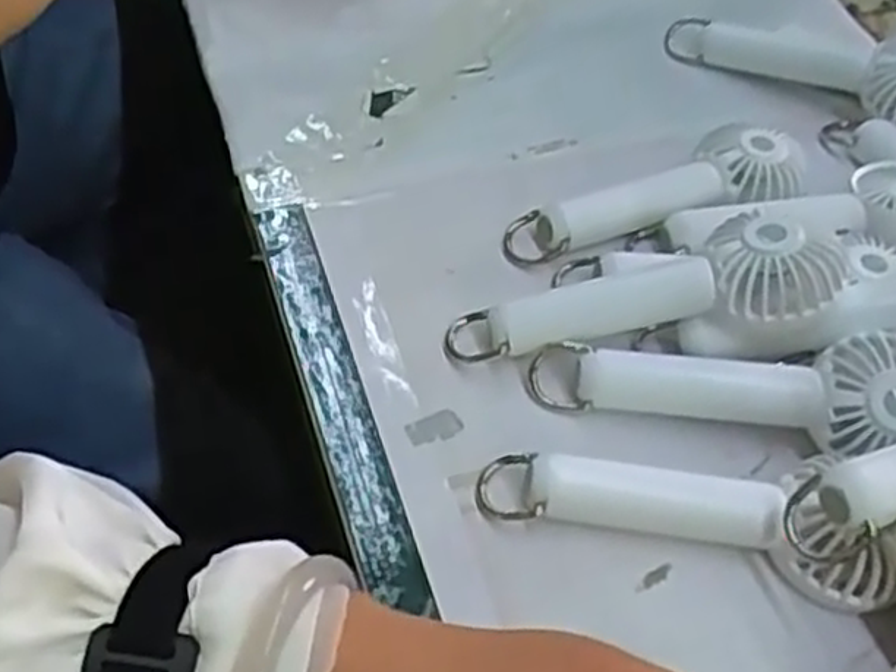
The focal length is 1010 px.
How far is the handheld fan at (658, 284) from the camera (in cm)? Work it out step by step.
Edge pixels: (453, 361), (820, 232)
True span ≈ 16.6 cm
Span in the image = sqrt((820 - 453)^2 + (361 - 232)^2) = 389 px
Distance from the camera = focal length * true span / span in the image = 1010 * 16.6 / 389 = 43.1 cm
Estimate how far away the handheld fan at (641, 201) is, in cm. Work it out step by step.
Edge pixels: (505, 230), (802, 152)
True span ≈ 15.3 cm
Span in the image = sqrt((802 - 505)^2 + (230 - 152)^2) = 307 px
Distance from the camera = focal length * true span / span in the image = 1010 * 15.3 / 307 = 50.3 cm
